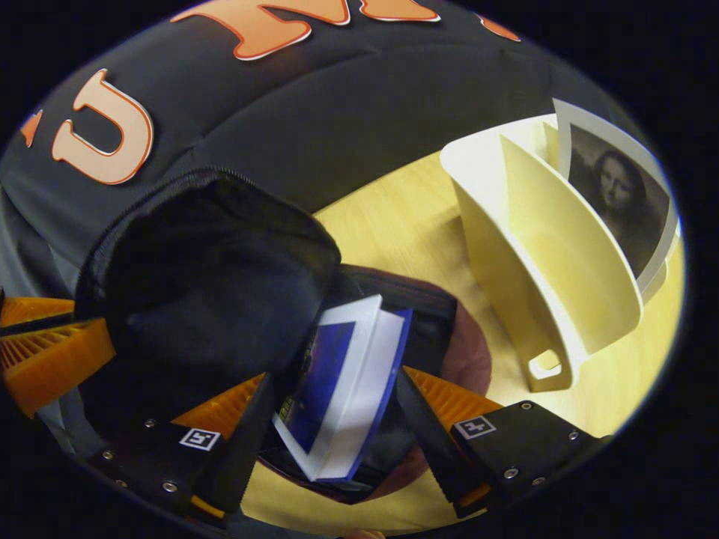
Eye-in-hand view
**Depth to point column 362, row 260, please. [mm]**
About 413 millimeters from the camera.

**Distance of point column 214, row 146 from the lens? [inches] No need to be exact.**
The depth is 12 inches.

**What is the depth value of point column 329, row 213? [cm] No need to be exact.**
Looks like 53 centimeters.

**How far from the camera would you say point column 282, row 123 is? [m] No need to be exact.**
Somewhere near 0.31 meters.

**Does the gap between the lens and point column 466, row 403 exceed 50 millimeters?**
yes

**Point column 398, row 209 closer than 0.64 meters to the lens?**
yes

